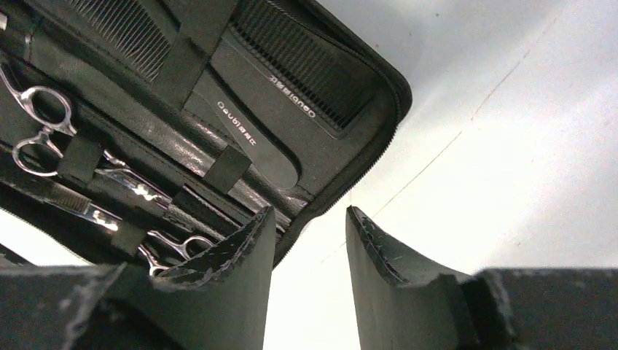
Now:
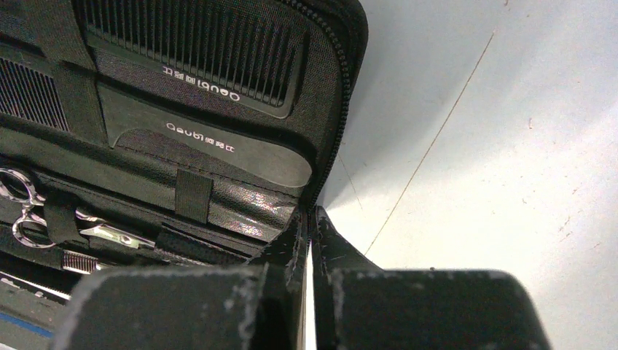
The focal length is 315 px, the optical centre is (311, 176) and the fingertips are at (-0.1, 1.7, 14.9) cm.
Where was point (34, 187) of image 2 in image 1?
[71, 116]
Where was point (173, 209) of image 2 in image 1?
[201, 175]
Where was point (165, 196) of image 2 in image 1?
[201, 162]
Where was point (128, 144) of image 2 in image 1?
[198, 113]
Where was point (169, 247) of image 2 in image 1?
[184, 206]
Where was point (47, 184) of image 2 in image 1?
[86, 118]
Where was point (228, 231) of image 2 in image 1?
[241, 206]
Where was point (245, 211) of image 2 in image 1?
[264, 194]
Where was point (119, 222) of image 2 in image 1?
[143, 172]
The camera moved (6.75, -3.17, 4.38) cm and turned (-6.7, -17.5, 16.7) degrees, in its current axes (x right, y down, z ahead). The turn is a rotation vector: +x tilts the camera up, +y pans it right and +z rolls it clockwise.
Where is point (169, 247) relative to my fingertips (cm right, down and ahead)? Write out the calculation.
In image 1: (184, 206)
Lens distortion: small
Corrected for the turn = (184, 206) rotated by (6.7, 17.5, -16.7) degrees = (293, 188)
Parallax in x = 293 - 169 = 124 px
Pixels from centre = 293 - 311 = -18 px
Depth = (focal length × move right - pixels from centre × move ahead) / parallax = (315 × 6.75 - (-18) × 4.38) / 124 = (2126.25 - (-78.84)) / 124 = 2205.09 / 124 = 17.8 cm
Right of the camera = (x - centre x) × depth / focal length = (169 - 311) × 17.8 / 315 = -8.0 cm
Down from the camera = (y - centre y) × depth / focal length = (247 - 176) × 17.8 / 315 = 4.0 cm
Offset = (right, down, depth) - fingertips = (-8.0, 4.0, 17.8) - (-0.1, 1.7, 14.9) = (-7.9, 2.3, 2.9) cm
Between the fingers? no
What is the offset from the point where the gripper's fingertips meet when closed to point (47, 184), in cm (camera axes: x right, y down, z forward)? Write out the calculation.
In image 1: (86, 118)
Lens distortion: small
Corrected for the turn = (86, 118) rotated by (6.7, 17.5, -16.7) degrees = (195, 137)
Parallax in x = 195 - 47 = 148 px
Pixels from centre = 195 - 311 = -116 px
Depth = (focal length × move right - pixels from centre × move ahead) / parallax = (315 × 6.75 - (-116) × 4.38) / 148 = (2126.25 - (-508.08)) / 148 = 2634.33 / 148 = 17.8 cm
Right of the camera ≈ -15.1 cm
Down from the camera ≈ 0.4 cm
Offset = (right, down, depth) - fingertips = (-15.1, 0.4, 17.8) - (-0.1, 1.7, 14.9) = (-15.0, -1.3, 2.9) cm
Between the fingers? no
